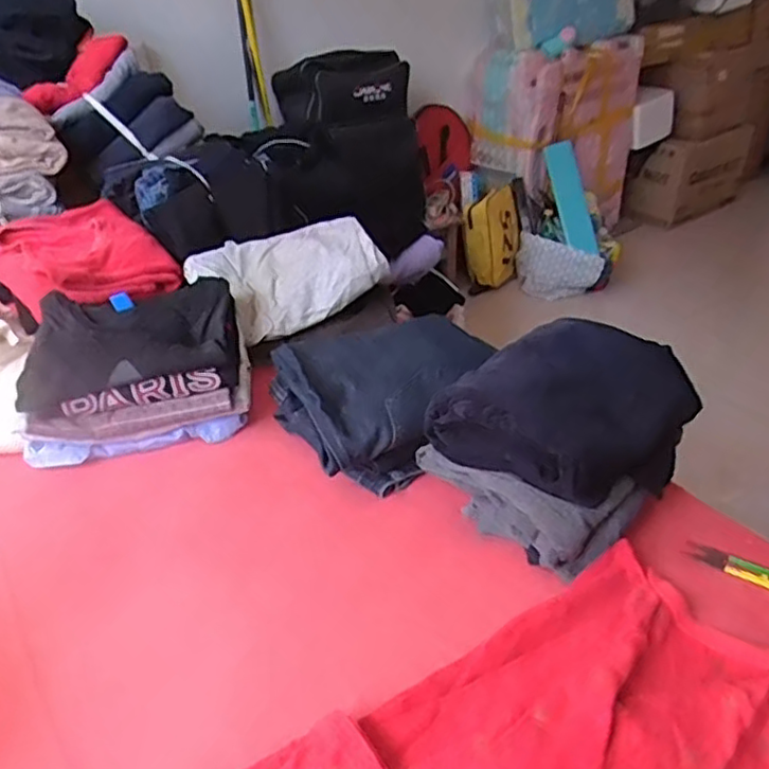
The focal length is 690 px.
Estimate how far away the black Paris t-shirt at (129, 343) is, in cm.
88.3
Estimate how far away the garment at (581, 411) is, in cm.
72.1
